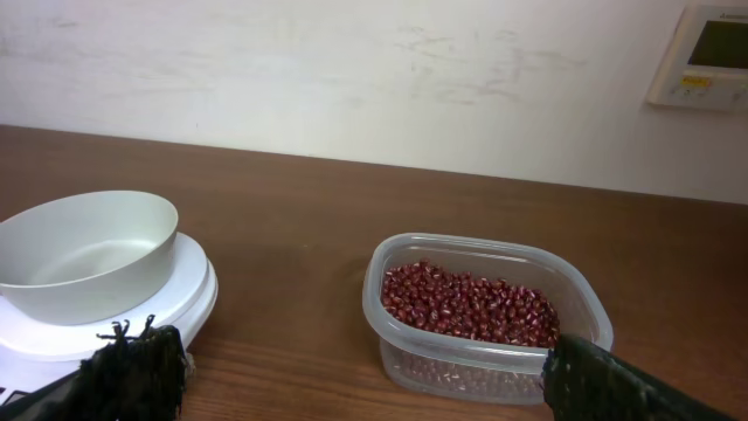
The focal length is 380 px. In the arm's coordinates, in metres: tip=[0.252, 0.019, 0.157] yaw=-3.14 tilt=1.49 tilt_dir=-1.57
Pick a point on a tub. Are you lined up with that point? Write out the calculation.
Tub: at (485, 310)
Where the gripper would land, going straight down: below the image
Error right in the image ≈ 0.093 m
Error up in the image ≈ 0.148 m
Image right, in the arm's axes = (cos(yaw), sin(yaw)) = (cos(-3.14), sin(-3.14)) = (-1.000, -0.002)
Image up, in the arm's axes = (-sin(yaw), cos(yaw)) = (0.002, -1.000)
Move = error right × image right + error up × image up = 0.093 × (-1.000, -0.002) + 0.148 × (0.002, -1.000) = (-0.093, -0.148) m
New position = tip + move = (0.252, 0.019) + (-0.093, -0.148) = (0.159, -0.129) m
Length of the move = √((-0.093)² + (-0.148)²) = 0.175 m
Lined up (within 0.02 m)? 0.175 ≥ 0.02, so no
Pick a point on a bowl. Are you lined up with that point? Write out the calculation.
Bowl: at (87, 253)
Where the gripper would land, going straight down: below the image
Error right in the image ≈ -0.229 m
Error up in the image ≈ 0.184 m
Image right, in the arm's axes = (cos(yaw), sin(yaw)) = (cos(-3.14), sin(-3.14)) = (-1.000, -0.002)
Image up, in the arm's axes = (-sin(yaw), cos(yaw)) = (0.002, -1.000)
Move = error right × image right + error up × image up = -0.229 × (-1.000, -0.002) + 0.184 × (0.002, -1.000) = (0.229, -0.184) m
New position = tip + move = (0.252, 0.019) + (0.229, -0.184) = (0.481, -0.165) m
Length of the move = √(0.229² + (-0.184)²) = 0.294 m
Lined up (within 0.02 m)? 0.294 ≥ 0.02, so no
